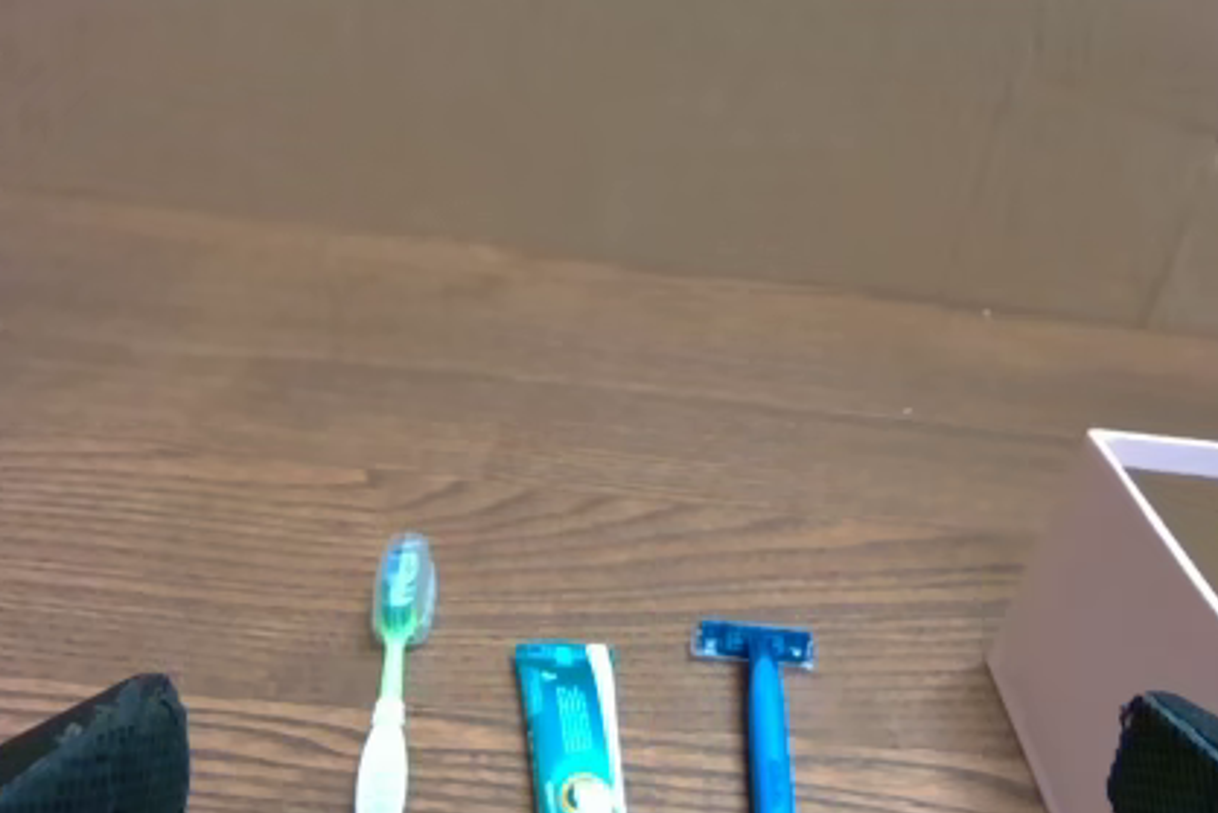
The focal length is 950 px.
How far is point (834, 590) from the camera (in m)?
0.37
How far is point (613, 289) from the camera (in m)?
0.58
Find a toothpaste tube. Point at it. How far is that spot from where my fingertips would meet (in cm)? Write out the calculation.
Where the fingertips would meet: pixel (650, 725), depth: about 9.5 cm
Toothpaste tube: pixel (569, 680), depth: about 30.1 cm
Forward = object depth - fingertip depth = 30.1 - 9.5 = 20.6 cm
Right of the fingertips: about -2.8 cm
Down from the fingertips: about 5.8 cm
Total distance = sqrt(forward^2 + right^2 + down^2) = sqrt(20.6^2 + (-2.8)^2 + 5.8^2) = 21.6 cm
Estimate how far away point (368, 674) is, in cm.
30.3
